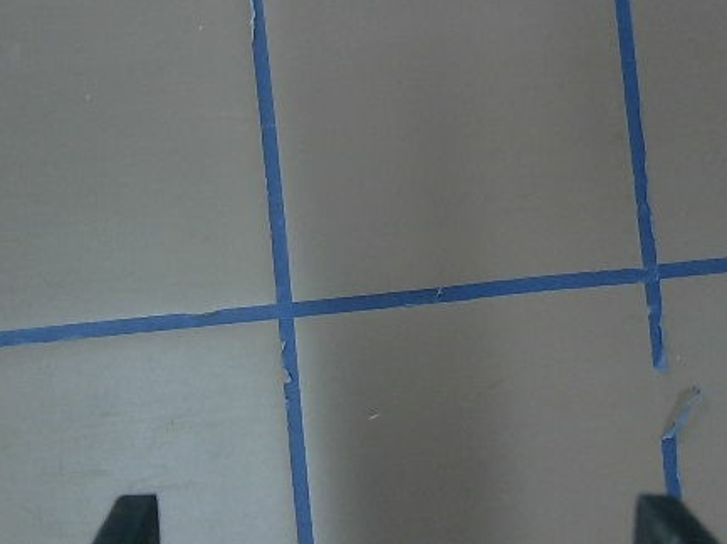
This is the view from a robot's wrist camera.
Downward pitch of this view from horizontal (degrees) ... 86°
